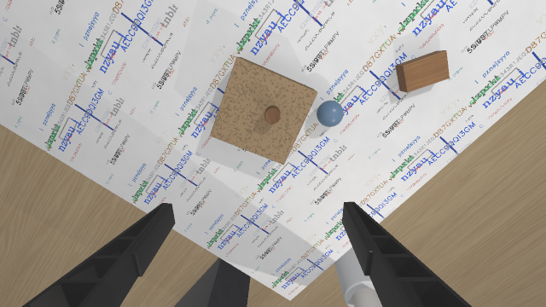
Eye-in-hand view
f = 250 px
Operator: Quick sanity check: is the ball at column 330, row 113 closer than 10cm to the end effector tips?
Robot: No.
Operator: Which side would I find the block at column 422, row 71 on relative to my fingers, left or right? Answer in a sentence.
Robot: Horizontally, the block at column 422, row 71 is offset from the gripper to the right.
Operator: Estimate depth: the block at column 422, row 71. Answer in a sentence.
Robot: The camera is separated from the block at column 422, row 71 by 37.3cm.
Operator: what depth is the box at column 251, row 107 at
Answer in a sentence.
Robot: The distance between the lens and the box at column 251, row 107 is 36.8cm.
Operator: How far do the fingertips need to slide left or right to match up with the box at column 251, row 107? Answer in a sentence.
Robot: The off-center distance of the box at column 251, row 107 from the gripper centerline is 2.6cm to the left.
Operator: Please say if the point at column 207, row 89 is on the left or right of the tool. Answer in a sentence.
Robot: With respect to the fingers, the point at column 207, row 89 is located on the left.
